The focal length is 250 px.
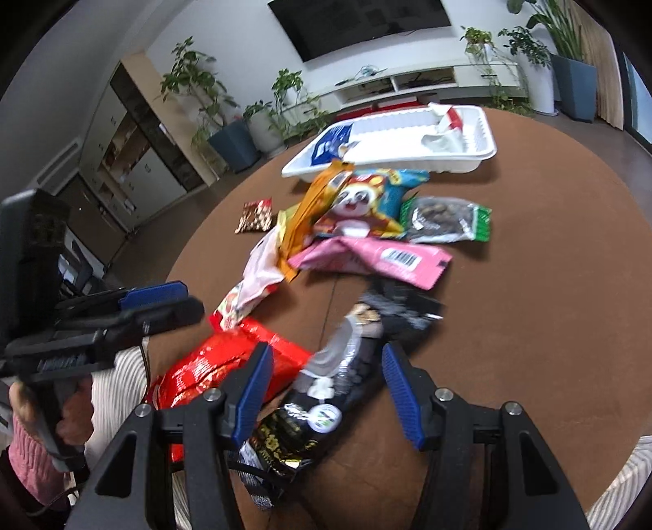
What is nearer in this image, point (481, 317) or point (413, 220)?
point (481, 317)

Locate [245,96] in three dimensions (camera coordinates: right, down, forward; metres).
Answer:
(-0.778, -1.790, 1.812)

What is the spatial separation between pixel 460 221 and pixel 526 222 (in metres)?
0.07

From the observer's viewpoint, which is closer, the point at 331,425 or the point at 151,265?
the point at 331,425

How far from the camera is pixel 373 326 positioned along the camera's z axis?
0.440 feet

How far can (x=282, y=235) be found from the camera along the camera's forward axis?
9.51 inches

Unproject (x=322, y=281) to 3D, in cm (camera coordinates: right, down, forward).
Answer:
(-0.3, -0.1, 21.2)

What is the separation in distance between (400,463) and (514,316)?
114 millimetres

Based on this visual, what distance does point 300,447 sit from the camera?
10.6cm

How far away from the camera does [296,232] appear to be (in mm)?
216

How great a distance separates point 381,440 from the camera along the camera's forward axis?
0.392 ft

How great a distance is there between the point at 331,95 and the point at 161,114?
75.95 inches

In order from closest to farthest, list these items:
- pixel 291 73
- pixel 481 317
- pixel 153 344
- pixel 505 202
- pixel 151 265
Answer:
pixel 481 317, pixel 505 202, pixel 153 344, pixel 291 73, pixel 151 265

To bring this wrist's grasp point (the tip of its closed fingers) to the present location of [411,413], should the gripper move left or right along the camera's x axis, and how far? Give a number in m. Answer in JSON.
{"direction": "right", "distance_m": 0.027}

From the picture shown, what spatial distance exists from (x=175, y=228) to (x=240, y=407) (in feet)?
9.24

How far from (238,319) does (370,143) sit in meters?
0.30

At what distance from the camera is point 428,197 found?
18.6 cm

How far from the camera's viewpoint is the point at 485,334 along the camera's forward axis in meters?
0.13

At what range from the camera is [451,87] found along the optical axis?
1242 millimetres

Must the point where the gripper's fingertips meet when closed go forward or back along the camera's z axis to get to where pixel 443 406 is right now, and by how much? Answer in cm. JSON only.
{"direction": "back", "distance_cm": 6.2}

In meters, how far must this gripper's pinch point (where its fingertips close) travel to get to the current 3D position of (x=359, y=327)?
0.02

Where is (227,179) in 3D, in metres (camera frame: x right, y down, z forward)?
(-1.046, -1.096, 2.349)

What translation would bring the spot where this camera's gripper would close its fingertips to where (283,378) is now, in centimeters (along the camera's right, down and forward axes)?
(-2.9, 2.7, 2.7)

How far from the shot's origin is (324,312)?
0.20m

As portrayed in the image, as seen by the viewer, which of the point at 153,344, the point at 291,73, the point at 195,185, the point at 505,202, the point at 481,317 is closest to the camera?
the point at 481,317

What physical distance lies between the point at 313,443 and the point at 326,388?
1.19 inches

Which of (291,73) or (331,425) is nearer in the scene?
(331,425)
